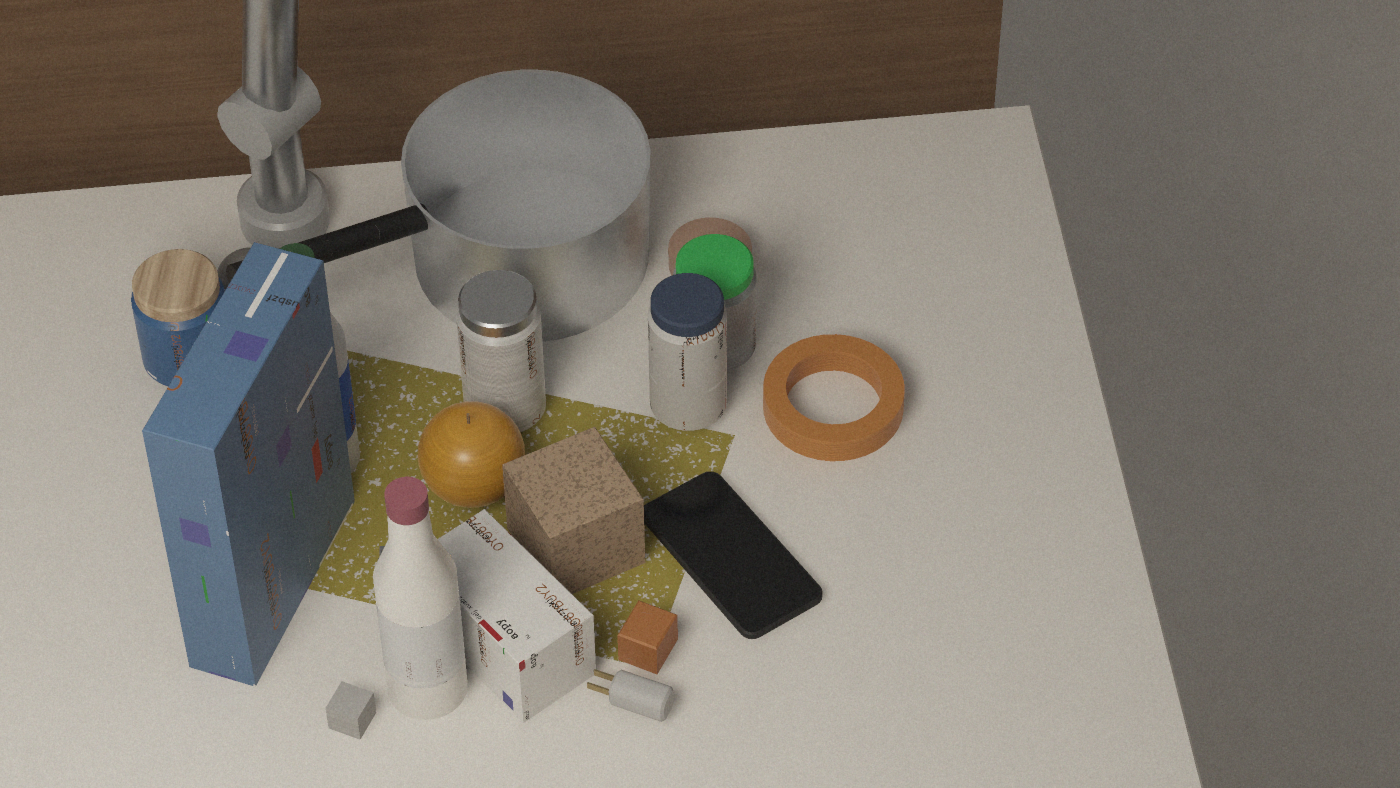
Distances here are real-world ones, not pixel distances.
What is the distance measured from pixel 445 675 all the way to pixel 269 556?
0.511 ft

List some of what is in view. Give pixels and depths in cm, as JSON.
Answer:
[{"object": "block", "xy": [350, 710], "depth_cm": 255.7}, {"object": "phone", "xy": [731, 555], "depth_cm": 267.0}]

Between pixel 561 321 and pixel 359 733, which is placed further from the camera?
pixel 561 321

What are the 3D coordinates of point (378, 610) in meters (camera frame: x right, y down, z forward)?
(-0.231, 0.156, 2.510)

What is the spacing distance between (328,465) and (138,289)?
0.23m

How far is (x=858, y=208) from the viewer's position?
2916mm

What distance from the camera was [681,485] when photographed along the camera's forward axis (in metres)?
2.71

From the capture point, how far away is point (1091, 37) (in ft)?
14.28

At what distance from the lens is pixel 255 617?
8.403 feet

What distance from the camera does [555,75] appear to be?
285.9 centimetres

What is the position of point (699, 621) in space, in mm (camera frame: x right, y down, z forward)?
(0, 172, 2640)

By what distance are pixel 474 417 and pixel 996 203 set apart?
1.703ft

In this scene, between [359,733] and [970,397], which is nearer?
[359,733]

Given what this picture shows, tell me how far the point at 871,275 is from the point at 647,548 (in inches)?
13.22

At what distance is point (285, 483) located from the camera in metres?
2.55

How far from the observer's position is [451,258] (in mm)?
2770

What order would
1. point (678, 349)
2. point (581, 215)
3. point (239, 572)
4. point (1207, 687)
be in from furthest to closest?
1. point (1207, 687)
2. point (581, 215)
3. point (678, 349)
4. point (239, 572)

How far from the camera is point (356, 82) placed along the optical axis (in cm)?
313.0
